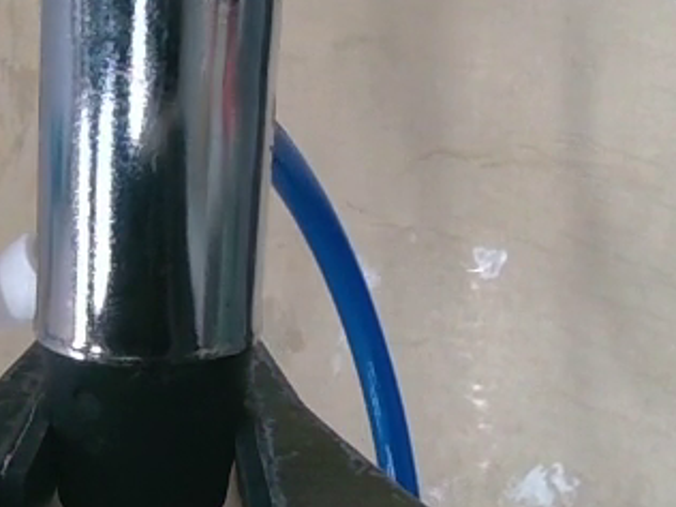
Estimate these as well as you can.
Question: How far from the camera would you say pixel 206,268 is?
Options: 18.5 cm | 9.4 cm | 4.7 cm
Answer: 9.4 cm

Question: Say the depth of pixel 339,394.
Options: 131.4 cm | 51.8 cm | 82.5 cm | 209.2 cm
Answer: 51.8 cm

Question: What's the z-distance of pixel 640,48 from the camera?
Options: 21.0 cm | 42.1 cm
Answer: 42.1 cm

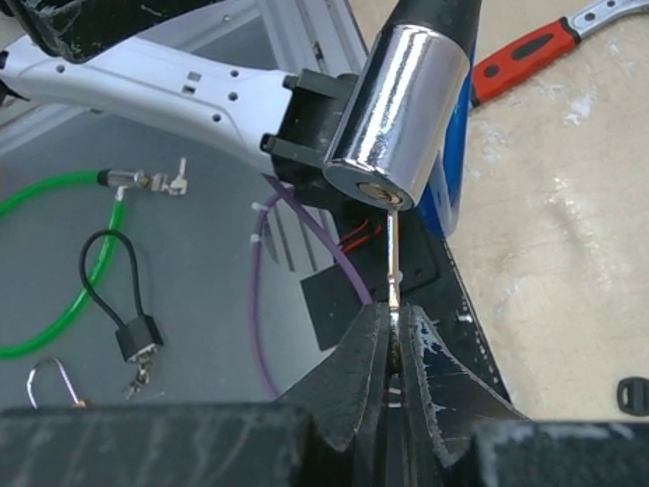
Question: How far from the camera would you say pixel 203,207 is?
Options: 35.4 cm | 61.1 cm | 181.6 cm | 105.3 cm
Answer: 61.1 cm

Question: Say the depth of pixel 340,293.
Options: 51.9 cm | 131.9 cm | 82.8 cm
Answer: 51.9 cm

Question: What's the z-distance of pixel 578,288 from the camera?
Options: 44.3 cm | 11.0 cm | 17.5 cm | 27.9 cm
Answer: 44.3 cm

